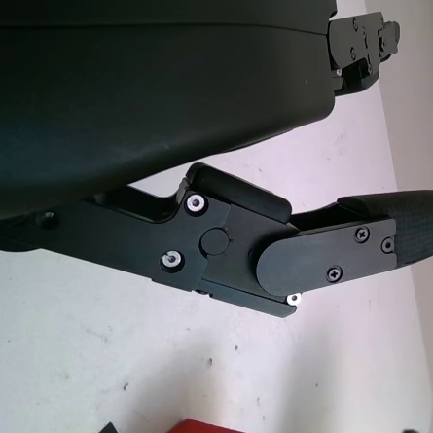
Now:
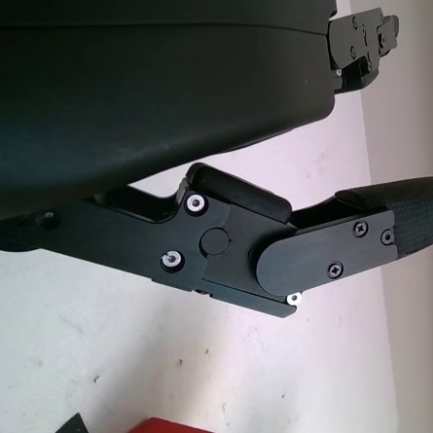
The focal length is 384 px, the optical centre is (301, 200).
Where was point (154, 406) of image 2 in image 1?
[187, 407]
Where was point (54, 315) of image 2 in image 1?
[76, 327]
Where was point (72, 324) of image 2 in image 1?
[96, 334]
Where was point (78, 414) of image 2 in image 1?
[110, 424]
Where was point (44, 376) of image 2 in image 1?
[72, 388]
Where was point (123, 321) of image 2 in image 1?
[148, 326]
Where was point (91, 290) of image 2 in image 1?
[113, 297]
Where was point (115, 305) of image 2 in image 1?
[138, 310]
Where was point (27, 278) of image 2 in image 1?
[45, 291]
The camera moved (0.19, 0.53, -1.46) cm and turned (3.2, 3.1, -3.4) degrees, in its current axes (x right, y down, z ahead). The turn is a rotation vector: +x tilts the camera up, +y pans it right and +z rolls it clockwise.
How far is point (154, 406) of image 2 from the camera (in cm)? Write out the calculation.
Match in image 1: (187, 407)
Lens distortion: small
Corrected for the turn = (187, 407) rotated by (-3.2, -3.1, 3.4) degrees = (146, 432)
Disparity in y = 432 - 406 = 26 px
Pixels from centre = 432 - 200 = 232 px
Depth = (focal length * move down - pixels from centre * move ahead) / disparity = (384 * 0.53 - 232 * (-1.46)) / 26 = (203.52 - (-338.72)) / 26 = 542.24 / 26 = 20.9 cm
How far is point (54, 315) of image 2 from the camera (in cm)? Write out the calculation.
Match in image 1: (76, 327)
Lens distortion: small
Corrected for the turn = (76, 327) rotated by (-3.2, -3.1, 3.4) degrees = (34, 341)
Disparity in y = 341 - 315 = 26 px
Pixels from centre = 341 - 200 = 141 px
Depth = (focal length * move down - pixels from centre * move ahead) / disparity = (384 * 0.53 - 141 * (-1.46)) / 26 = (203.52 - (-205.86)) / 26 = 409.38 / 26 = 15.7 cm
